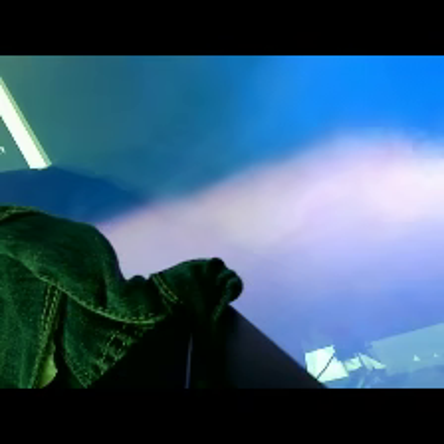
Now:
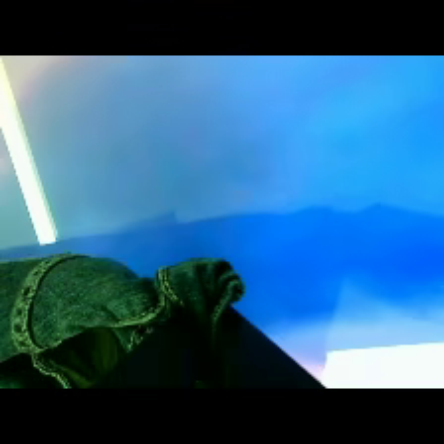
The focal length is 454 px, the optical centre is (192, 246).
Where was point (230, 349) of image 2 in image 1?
on the gripper
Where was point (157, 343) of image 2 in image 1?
on the gripper
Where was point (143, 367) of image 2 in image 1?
on the gripper
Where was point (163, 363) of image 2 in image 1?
on the gripper
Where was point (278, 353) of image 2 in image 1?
on the gripper
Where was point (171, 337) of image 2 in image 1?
on the gripper
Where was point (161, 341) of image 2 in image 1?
on the gripper
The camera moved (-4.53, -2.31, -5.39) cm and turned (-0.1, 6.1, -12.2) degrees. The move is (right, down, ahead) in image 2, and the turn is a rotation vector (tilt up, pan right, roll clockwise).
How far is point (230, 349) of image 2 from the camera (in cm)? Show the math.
Same point in image 1: it moves with the camera, so can't triangulate
Estimated depth: about 15.1 cm
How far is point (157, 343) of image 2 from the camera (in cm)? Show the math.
Same point in image 1: it moves with the camera, so can't triangulate
Estimated depth: about 14.0 cm
